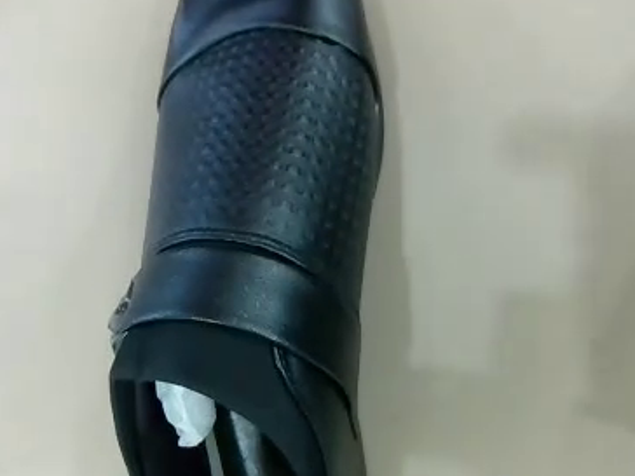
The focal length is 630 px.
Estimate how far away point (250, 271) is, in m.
0.167
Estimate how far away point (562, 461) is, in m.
0.235
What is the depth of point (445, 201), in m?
0.227
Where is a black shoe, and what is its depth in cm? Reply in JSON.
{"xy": [241, 309], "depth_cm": 16.2}
